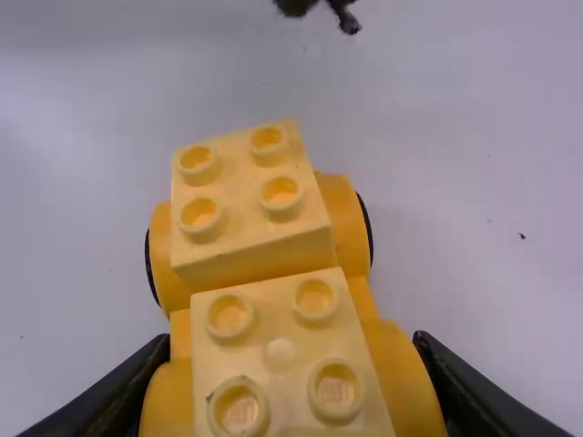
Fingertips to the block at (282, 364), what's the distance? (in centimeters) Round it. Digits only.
3
